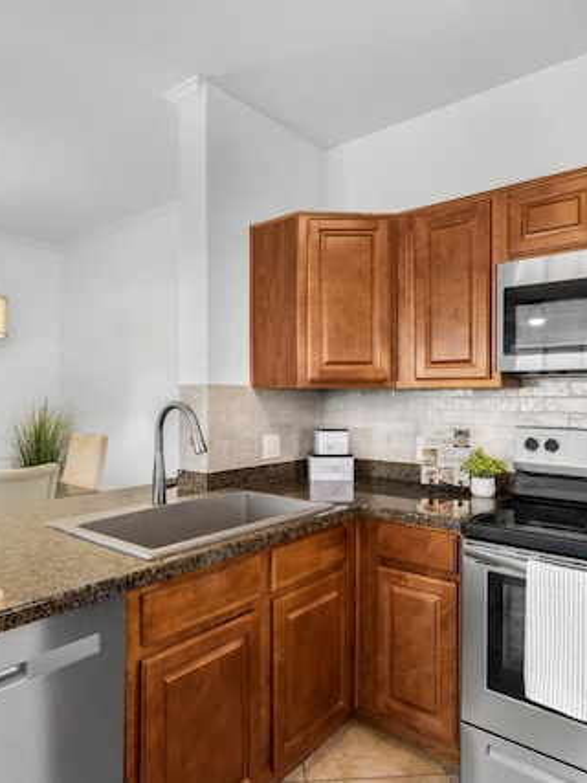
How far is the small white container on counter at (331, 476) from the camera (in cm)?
241.6
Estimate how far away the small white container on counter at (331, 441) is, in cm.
246.5
